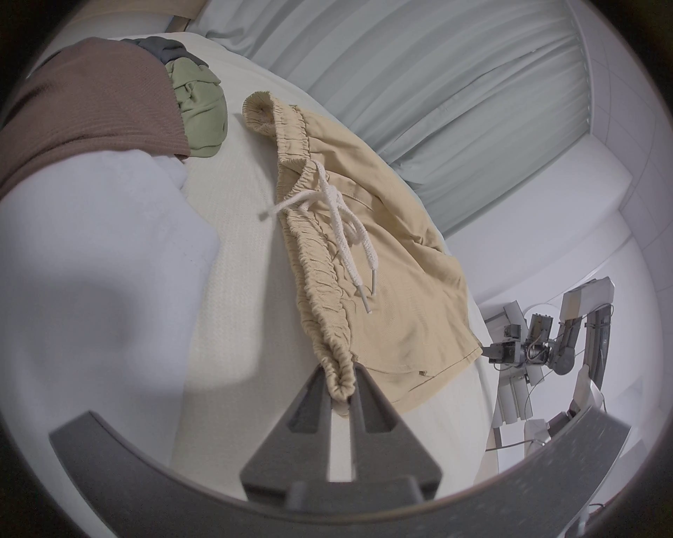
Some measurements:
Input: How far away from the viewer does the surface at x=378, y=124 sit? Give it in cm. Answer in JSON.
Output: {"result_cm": 95.8}
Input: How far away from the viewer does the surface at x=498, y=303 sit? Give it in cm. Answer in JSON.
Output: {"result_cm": 178.5}
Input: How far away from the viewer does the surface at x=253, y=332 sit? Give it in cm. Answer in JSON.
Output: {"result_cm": 8.6}
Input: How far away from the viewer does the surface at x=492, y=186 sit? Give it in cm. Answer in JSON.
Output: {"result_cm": 140.0}
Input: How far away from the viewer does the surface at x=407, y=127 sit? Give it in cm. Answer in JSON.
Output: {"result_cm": 96.0}
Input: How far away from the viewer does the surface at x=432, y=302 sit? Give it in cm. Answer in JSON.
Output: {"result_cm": 26.1}
